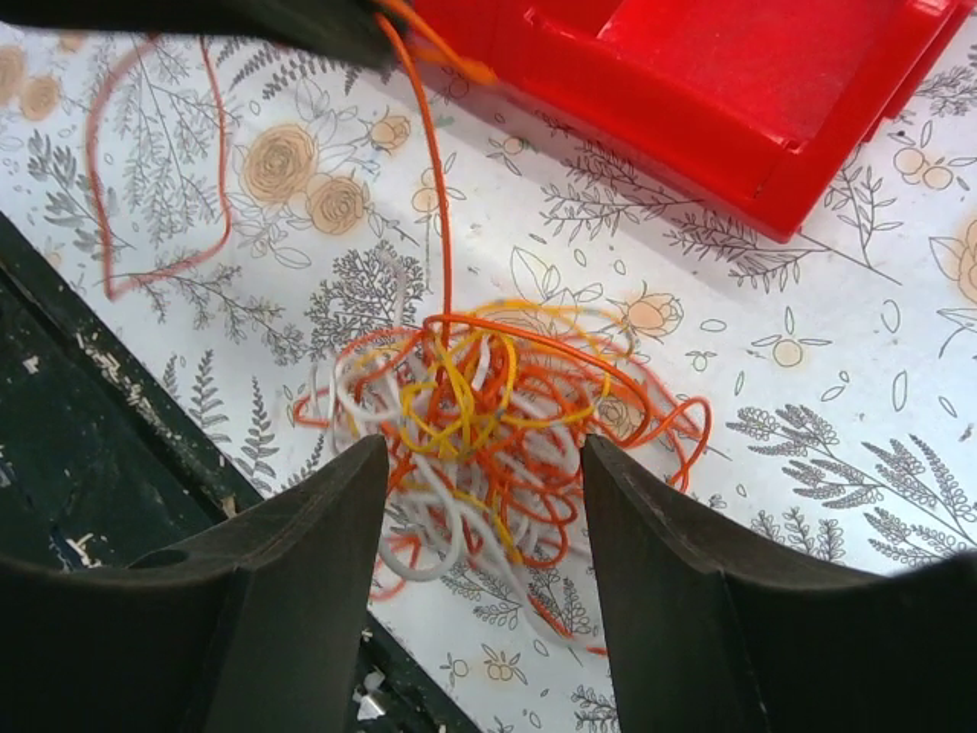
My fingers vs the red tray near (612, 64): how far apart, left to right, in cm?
Should be 4.0 cm right.
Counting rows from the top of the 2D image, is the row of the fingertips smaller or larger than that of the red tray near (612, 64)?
The row number is larger for the fingertips.
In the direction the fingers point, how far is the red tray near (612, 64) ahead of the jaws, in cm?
Roughly 11.5 cm.
